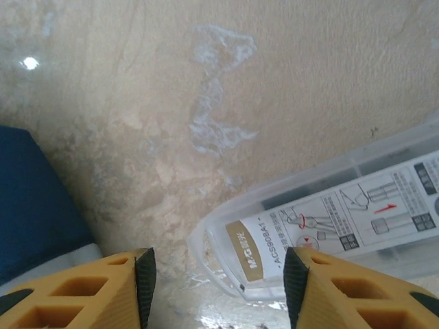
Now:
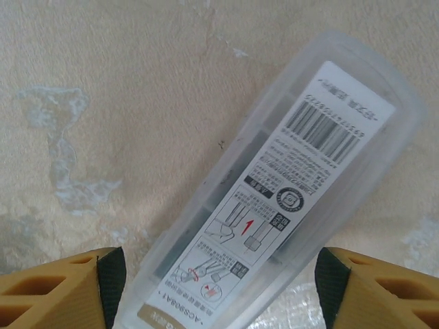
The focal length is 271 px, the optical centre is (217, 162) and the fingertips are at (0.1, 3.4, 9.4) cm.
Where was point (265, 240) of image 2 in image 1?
[395, 230]
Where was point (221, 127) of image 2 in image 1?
[382, 114]
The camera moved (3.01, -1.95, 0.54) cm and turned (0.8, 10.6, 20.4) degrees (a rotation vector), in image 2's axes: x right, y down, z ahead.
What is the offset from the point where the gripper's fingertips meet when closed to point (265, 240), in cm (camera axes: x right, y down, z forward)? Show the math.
In image 1: (395, 230)
Lens distortion: small
Without the rotation = (395, 230) rotated by (-0.8, -10.6, -20.4) degrees = (343, 175)
Disparity in x = 343 - 265 = 78 px
Pixels from centre = 343 - 217 = 126 px
Depth = (focal length × move right - pixels from centre × move ahead) / disparity = (271 × 3.01 - 126 × 0.54) / 78 = (815.71 - 68.04) / 78 = 747.67 / 78 = 9.6 cm
Right of the camera = (x - centre x) × depth / focal length = (265 - 217) × 9.6 / 271 = 1.7 cm
Down from the camera = (y - centre y) × depth / focal length = (240 - 162) × 9.6 / 271 = 2.8 cm
From the fingertips = (right, down, depth) - fingertips = (1.7, 2.8, 9.6) - (0.1, 3.4, 9.4) = (1.6, -0.6, 0.2) cm
If I closed now, would that point be between the fingertips? yes
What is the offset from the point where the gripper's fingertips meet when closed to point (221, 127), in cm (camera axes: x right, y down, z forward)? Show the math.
In image 1: (382, 114)
Lens distortion: small
Without the rotation = (382, 114) rotated by (-0.8, -10.6, -20.4) degrees = (297, 80)
Disparity in x = 297 - 221 = 76 px
Pixels from centre = 297 - 217 = 80 px
Depth = (focal length × move right - pixels from centre × move ahead) / disparity = (271 × 3.01 - 80 × 0.54) / 76 = (815.71 - 43.2) / 76 = 772.51 / 76 = 10.2 cm
Right of the camera = (x - centre x) × depth / focal length = (221 - 217) × 10.2 / 271 = 0.2 cm
Down from the camera = (y - centre y) × depth / focal length = (127 - 162) × 10.2 / 271 = -1.3 cm
From the fingertips = (right, down, depth) - fingertips = (0.2, -1.3, 10.2) - (0.1, 3.4, 9.4) = (0.1, -4.7, 0.8) cm
If I closed now, would that point be between the fingertips? no
